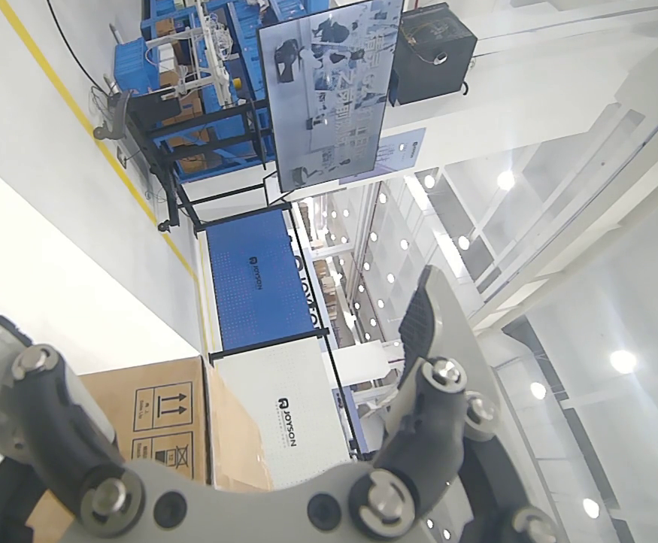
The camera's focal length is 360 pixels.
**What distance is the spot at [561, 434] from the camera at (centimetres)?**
The camera is 520.5 cm from the spot at [561, 434].

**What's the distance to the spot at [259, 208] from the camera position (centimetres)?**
Estimated at 389.7 cm.

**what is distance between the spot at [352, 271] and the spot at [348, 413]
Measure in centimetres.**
~329.0 cm

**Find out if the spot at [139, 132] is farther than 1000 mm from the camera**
yep

